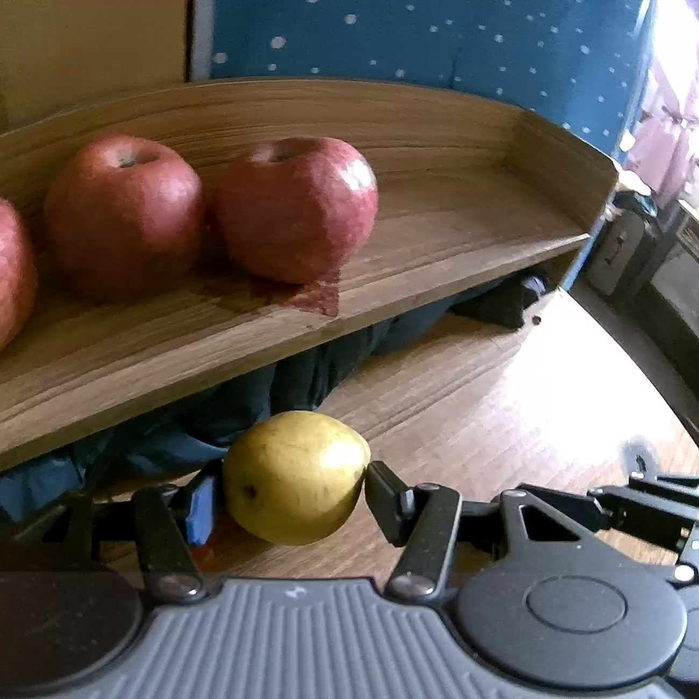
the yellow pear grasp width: 46 mm
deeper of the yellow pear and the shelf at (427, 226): the shelf
